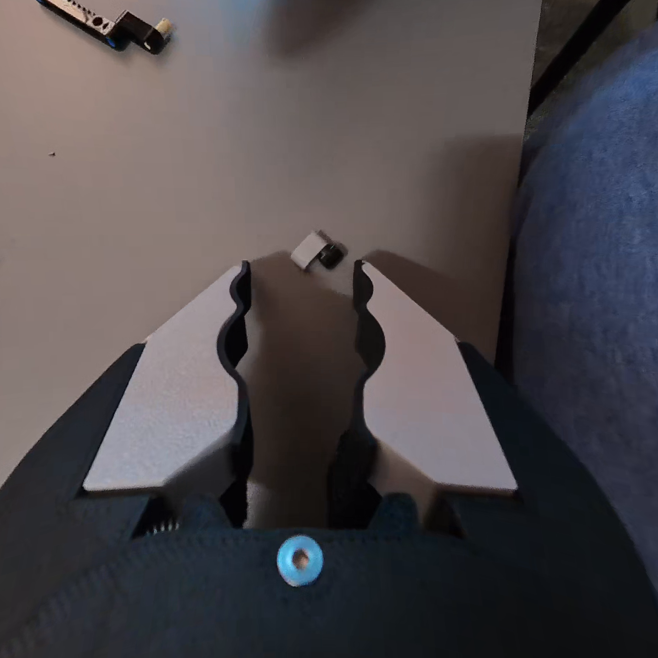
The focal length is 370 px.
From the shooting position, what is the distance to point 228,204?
157 mm

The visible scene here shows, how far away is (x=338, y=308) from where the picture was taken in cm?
15.4

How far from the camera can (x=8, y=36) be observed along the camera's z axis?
0.528 ft

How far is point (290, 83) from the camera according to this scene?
0.16 meters

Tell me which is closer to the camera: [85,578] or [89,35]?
[85,578]

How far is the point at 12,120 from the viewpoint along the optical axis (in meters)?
0.16

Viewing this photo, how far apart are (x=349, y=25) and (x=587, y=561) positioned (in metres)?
0.21

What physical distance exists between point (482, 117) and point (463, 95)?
0.54 inches

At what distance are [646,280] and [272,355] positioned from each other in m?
0.12

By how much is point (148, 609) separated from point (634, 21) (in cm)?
158.8

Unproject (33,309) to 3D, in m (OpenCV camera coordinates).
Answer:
(-0.128, -0.009, 0.149)

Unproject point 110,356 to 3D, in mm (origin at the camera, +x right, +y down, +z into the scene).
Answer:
(-92, 11, 149)

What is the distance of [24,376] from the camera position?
0.480ft

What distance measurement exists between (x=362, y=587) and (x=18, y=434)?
161 mm

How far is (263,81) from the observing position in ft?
0.54

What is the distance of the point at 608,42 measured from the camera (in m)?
1.02

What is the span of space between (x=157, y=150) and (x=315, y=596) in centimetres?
17.7

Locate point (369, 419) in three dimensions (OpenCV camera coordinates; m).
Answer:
(0.007, 0.017, 0.075)

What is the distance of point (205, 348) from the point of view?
89 mm

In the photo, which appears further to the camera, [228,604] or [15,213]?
[15,213]
